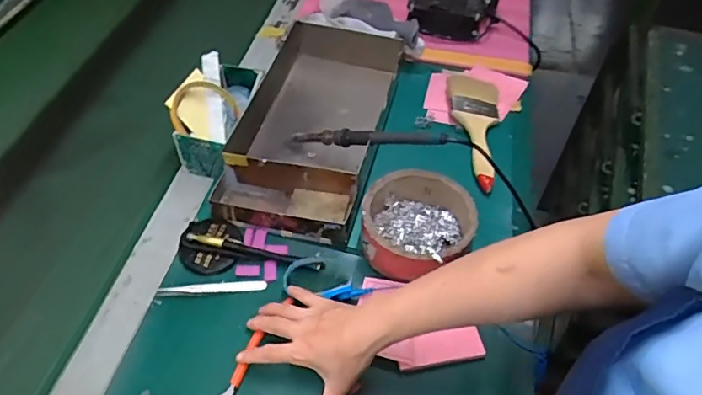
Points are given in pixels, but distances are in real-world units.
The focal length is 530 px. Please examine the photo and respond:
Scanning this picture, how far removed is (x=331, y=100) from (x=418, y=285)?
1.219ft

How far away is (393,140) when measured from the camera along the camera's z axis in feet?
1.964

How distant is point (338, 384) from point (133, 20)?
0.614m

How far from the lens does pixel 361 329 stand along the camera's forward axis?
17.64 inches

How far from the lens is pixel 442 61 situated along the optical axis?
2.739ft

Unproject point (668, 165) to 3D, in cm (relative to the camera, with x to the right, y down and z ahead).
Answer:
(46.6, -4.7, 77.2)

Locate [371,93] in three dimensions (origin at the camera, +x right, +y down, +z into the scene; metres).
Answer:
(0.029, -0.149, 0.753)

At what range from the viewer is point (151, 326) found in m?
0.534

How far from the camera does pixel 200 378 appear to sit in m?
0.507

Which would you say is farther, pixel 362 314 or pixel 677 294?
pixel 362 314

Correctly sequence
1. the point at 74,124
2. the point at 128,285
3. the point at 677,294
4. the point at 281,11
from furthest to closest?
the point at 281,11 → the point at 74,124 → the point at 128,285 → the point at 677,294

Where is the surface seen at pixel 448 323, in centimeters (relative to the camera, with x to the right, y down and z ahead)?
(8.0, 10.3, 43.1)

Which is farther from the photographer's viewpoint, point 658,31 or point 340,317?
point 658,31

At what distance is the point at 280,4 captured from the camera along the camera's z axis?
904 millimetres

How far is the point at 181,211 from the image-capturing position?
623 millimetres

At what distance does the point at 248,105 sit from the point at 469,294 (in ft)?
1.344

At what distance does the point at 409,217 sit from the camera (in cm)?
61.0

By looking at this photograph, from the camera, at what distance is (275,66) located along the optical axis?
835 mm

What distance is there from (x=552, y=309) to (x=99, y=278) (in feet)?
1.940

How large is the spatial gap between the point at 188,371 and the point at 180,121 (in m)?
0.283

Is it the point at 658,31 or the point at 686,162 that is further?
the point at 658,31

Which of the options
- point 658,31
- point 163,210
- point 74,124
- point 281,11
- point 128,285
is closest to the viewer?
point 128,285

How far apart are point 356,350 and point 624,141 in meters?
0.769
